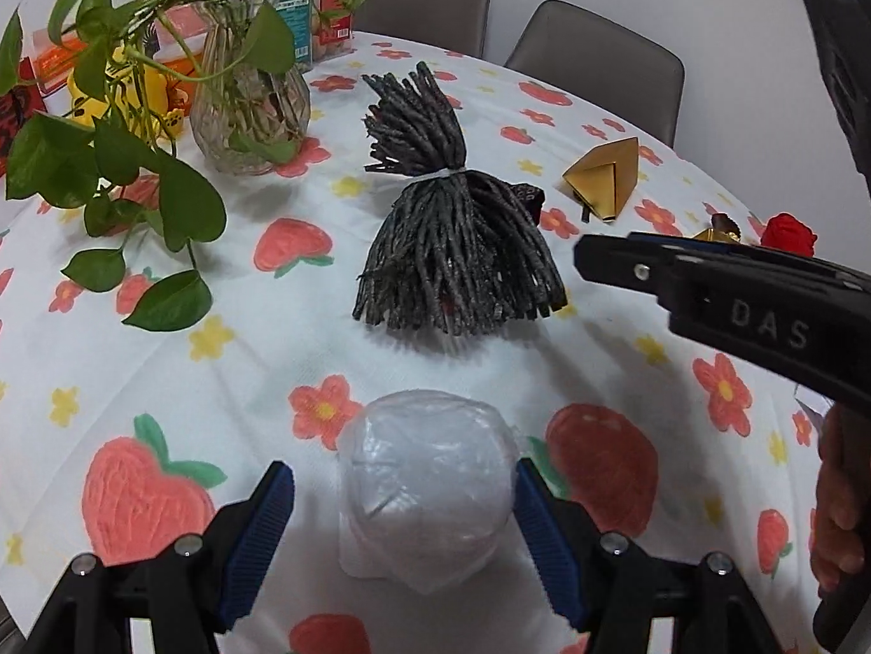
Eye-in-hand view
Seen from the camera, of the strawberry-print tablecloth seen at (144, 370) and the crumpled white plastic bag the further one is the strawberry-print tablecloth.
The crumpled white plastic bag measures 4.9 centimetres across.
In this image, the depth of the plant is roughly 21.6 centimetres.
